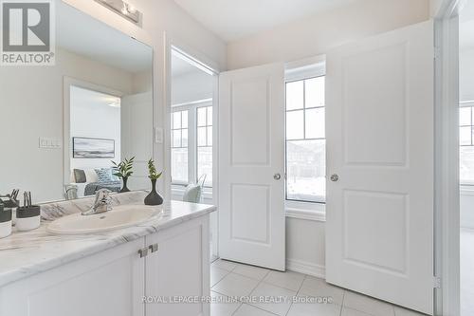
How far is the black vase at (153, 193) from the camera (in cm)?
147.5
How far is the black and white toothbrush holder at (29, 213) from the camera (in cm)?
97.8
